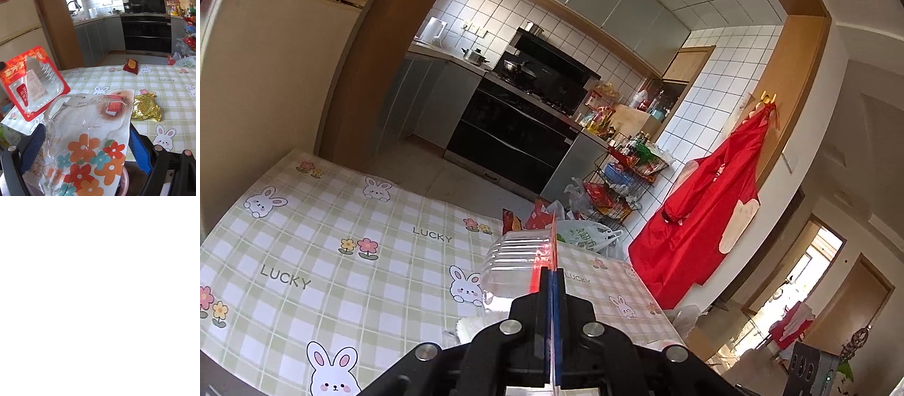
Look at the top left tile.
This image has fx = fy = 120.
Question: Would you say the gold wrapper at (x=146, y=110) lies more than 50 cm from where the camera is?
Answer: no

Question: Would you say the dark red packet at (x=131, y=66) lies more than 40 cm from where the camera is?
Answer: yes

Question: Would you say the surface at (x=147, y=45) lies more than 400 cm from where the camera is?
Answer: no

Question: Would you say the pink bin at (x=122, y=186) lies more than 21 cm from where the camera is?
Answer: yes

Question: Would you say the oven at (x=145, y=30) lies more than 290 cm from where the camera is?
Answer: no

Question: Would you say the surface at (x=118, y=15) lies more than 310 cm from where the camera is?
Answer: no

